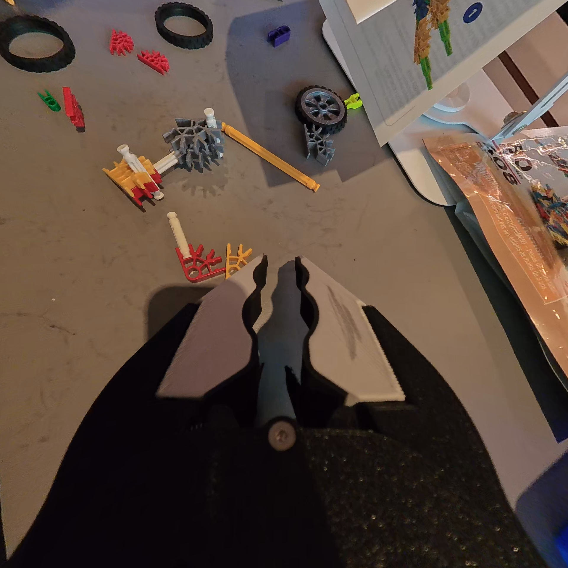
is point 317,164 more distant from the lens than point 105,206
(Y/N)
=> Y
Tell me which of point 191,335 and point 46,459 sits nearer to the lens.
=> point 191,335
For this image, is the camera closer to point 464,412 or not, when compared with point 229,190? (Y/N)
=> Y
